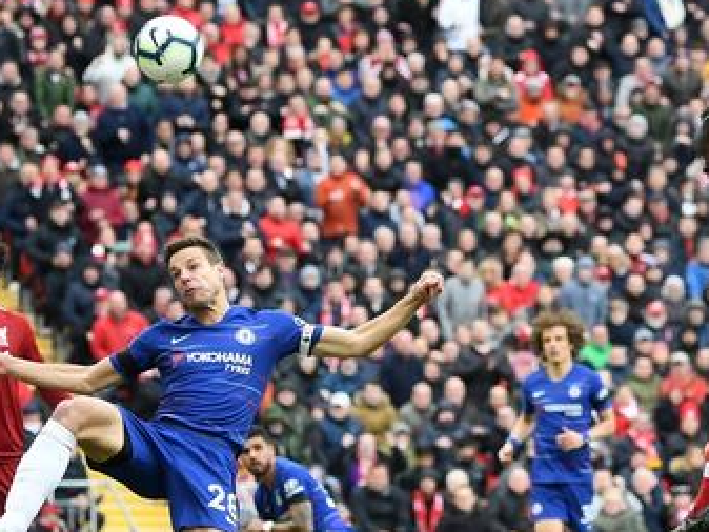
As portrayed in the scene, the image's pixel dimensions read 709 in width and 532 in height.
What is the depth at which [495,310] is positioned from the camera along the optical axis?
1121 inches

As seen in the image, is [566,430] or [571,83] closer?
[566,430]

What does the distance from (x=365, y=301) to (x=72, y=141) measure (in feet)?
11.5

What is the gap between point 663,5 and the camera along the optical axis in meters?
33.8

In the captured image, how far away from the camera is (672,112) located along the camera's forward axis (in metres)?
31.9

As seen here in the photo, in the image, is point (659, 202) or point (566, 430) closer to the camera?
point (566, 430)

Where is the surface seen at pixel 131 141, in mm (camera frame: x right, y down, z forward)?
(-2336, -1301, 28746)

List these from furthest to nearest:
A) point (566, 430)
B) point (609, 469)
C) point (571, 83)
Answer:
point (571, 83) → point (609, 469) → point (566, 430)

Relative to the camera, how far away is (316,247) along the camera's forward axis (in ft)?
93.0

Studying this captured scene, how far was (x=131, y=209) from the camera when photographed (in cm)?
2790

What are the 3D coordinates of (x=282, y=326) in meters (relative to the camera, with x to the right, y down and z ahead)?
(-0.36, 0.31, 13.74)

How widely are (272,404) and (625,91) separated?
27.2ft

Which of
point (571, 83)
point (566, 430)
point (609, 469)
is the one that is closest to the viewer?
point (566, 430)

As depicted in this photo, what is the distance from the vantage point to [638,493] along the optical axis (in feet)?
86.9

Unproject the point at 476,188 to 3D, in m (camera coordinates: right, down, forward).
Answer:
(1.33, -0.85, 29.78)

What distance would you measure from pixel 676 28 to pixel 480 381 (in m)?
8.04

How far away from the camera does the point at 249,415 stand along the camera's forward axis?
13745mm

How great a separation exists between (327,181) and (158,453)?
1555 centimetres

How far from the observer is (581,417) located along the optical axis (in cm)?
2165

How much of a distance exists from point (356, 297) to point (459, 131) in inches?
140

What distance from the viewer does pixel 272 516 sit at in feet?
61.9

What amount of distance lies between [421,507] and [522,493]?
0.99m
